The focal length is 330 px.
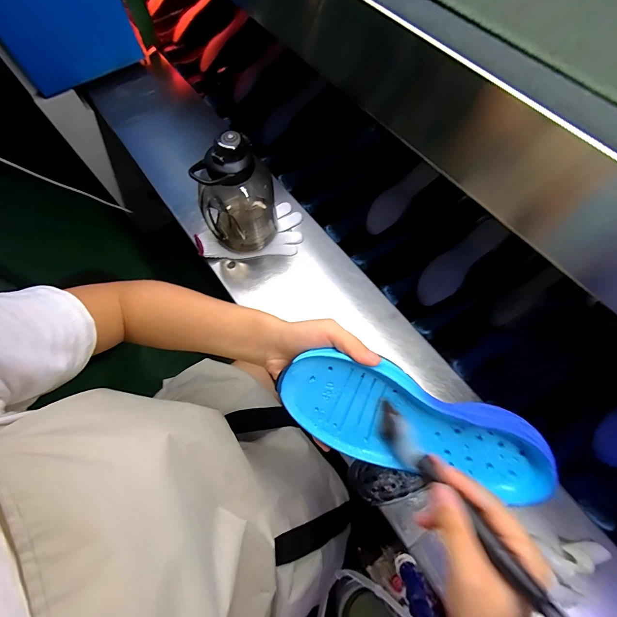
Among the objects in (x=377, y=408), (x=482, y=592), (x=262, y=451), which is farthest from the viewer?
(x=262, y=451)

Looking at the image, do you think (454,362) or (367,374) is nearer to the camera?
(367,374)

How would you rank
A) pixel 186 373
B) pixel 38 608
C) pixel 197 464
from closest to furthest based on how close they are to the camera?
pixel 38 608 < pixel 197 464 < pixel 186 373

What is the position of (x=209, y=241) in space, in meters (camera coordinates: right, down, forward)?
(-0.198, -0.136, 0.646)

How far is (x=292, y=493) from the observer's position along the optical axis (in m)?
0.447

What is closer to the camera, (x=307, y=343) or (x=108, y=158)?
(x=307, y=343)

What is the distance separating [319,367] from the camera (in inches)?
11.56

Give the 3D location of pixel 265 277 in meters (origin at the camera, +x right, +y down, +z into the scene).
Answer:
(-0.089, -0.065, 0.673)

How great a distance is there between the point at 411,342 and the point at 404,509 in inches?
10.13

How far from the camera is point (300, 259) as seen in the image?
0.660 meters

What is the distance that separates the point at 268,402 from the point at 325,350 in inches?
10.64

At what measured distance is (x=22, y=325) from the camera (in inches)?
8.91

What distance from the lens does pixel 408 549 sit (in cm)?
47.9

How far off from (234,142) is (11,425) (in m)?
0.438

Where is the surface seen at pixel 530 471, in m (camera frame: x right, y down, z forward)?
(0.197, 0.143, 0.297)

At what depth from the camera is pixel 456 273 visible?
65.2cm

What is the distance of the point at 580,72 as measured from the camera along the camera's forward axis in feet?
0.796

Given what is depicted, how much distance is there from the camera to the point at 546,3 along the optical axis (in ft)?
0.922

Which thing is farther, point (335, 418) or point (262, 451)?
point (262, 451)

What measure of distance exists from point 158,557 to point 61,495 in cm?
6.5

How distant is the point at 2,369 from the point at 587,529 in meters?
0.713

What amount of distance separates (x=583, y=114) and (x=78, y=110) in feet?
3.585

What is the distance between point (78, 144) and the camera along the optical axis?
94.1 cm
